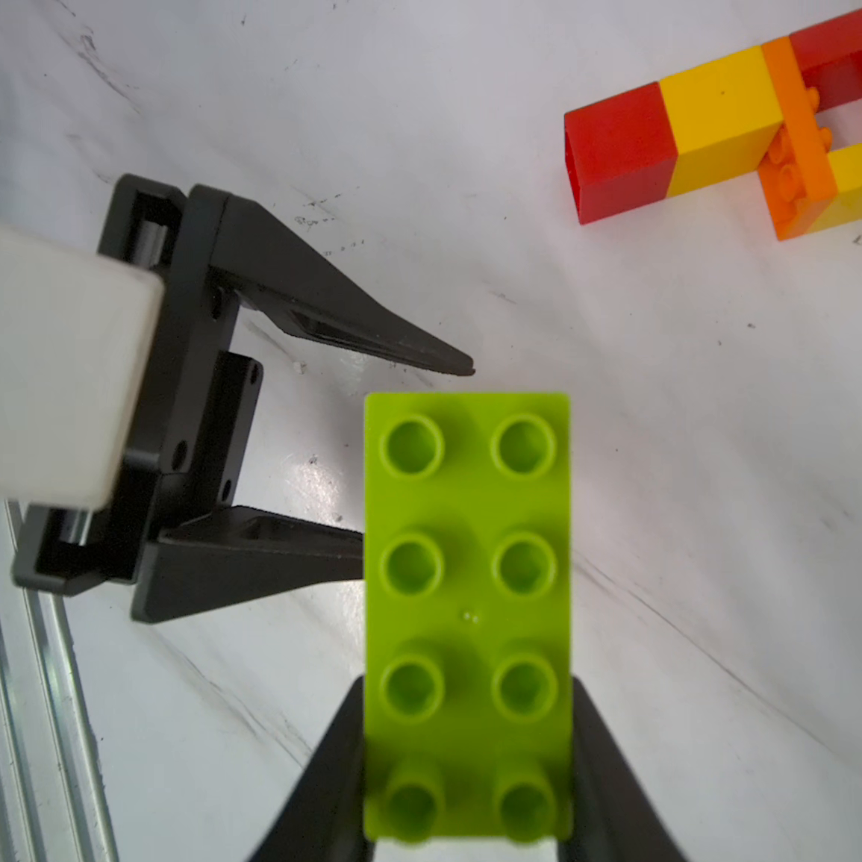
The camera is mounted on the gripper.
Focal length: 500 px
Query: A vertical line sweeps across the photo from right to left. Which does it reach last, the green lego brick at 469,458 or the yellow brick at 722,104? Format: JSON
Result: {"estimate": "the green lego brick"}
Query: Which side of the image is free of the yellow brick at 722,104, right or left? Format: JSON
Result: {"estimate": "left"}
